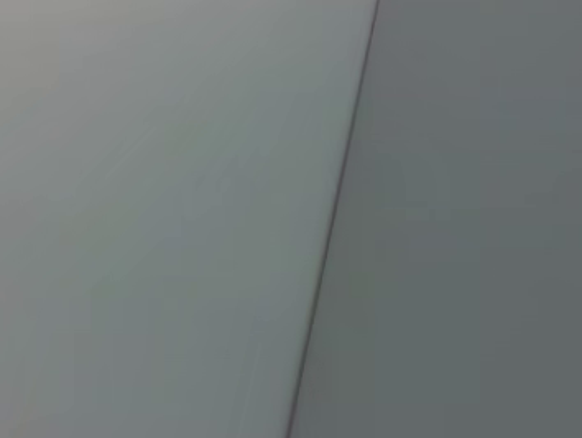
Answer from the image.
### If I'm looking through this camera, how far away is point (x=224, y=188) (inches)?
Estimated at 32.9 in.

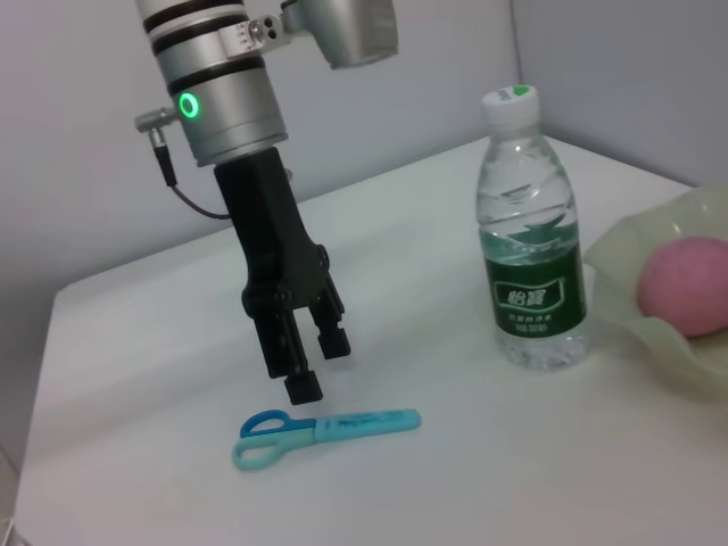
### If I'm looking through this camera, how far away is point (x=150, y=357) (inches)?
Estimated at 23.2 in.

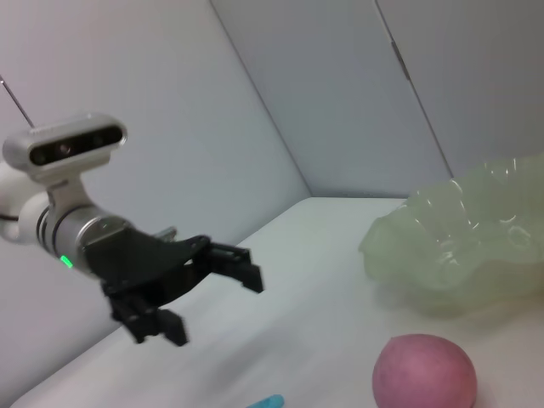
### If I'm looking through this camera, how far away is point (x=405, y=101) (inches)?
Estimated at 24.6 in.

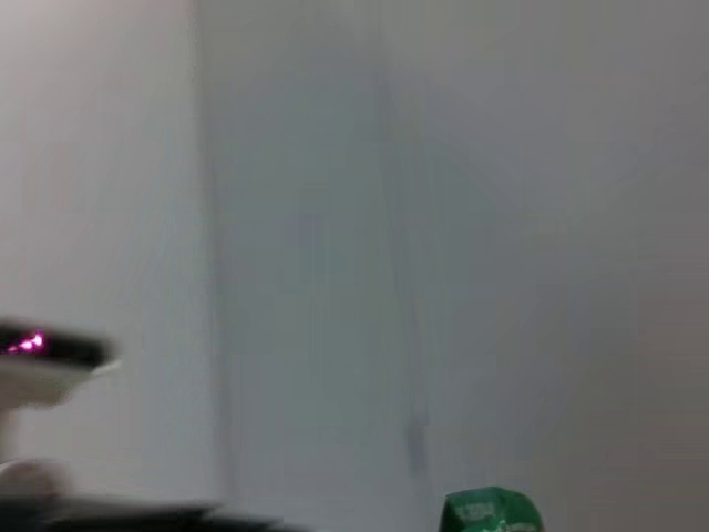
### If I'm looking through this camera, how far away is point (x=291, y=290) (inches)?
Estimated at 32.1 in.

